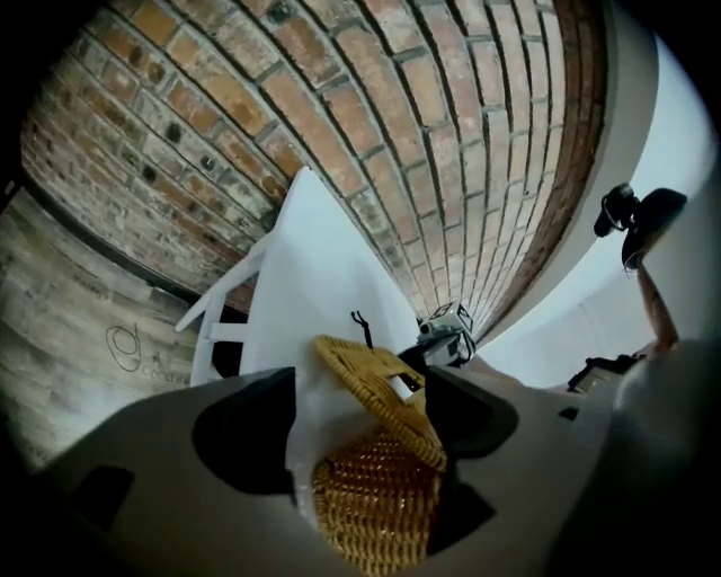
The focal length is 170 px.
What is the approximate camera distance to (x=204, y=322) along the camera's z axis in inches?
8.80

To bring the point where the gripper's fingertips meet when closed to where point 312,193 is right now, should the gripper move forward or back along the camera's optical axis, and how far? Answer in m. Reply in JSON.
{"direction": "forward", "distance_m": 0.112}

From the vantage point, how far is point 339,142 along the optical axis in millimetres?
210

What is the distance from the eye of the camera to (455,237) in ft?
1.348

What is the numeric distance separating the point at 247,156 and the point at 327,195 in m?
0.148

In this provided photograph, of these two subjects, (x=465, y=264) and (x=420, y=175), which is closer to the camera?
(x=420, y=175)

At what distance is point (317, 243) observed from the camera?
0.201 metres

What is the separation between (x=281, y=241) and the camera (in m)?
0.144

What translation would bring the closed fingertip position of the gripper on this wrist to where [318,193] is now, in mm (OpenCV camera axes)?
(-74, -199, 129)

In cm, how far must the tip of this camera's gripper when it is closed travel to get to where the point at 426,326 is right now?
21.8

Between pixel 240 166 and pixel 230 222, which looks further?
pixel 230 222

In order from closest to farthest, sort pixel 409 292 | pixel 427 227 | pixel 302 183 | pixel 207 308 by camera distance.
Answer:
pixel 302 183 → pixel 207 308 → pixel 427 227 → pixel 409 292

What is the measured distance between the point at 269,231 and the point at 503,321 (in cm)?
171.4

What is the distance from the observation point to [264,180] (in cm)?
24.1

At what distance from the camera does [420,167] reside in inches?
9.99

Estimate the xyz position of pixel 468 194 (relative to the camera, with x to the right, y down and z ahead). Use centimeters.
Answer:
(22.7, -19.8, 30.0)

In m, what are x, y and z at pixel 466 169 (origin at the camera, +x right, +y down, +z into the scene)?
(0.201, -0.224, 0.254)

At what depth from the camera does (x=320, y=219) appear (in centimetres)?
22.5

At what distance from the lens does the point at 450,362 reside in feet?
0.728

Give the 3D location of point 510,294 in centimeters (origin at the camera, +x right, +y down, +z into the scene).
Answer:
(90.3, 4.3, 83.1)

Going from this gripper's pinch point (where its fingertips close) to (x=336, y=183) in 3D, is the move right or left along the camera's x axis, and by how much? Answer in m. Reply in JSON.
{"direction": "left", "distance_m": 0.051}

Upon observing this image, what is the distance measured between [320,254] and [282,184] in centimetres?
17.2

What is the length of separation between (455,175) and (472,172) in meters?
0.039

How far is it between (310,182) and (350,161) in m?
0.078

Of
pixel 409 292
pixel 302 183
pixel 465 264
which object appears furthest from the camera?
pixel 409 292

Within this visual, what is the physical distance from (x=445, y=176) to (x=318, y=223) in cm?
25.4

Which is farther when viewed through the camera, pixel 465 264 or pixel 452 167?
pixel 465 264
